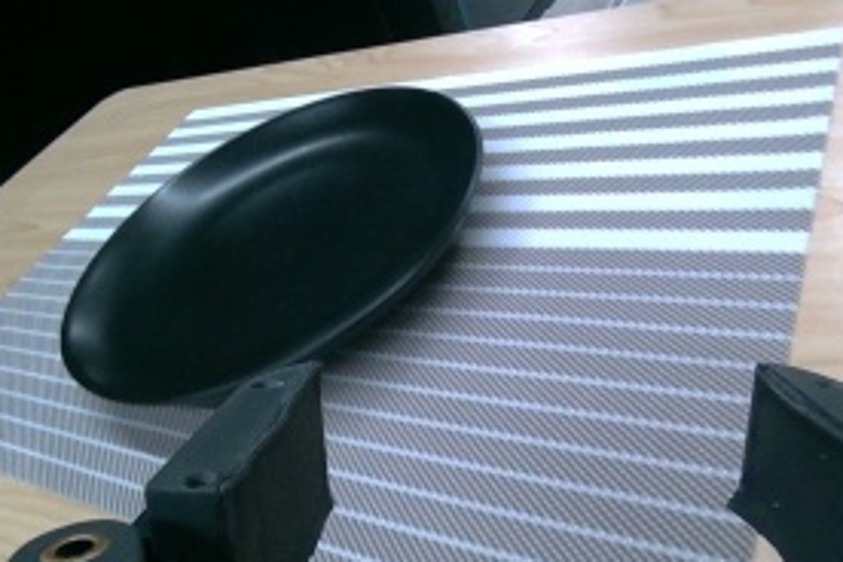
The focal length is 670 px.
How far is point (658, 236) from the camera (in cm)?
25.1
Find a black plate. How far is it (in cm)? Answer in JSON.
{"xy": [270, 251], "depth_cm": 32.9}
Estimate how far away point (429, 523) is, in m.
0.205
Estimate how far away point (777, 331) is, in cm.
20.6
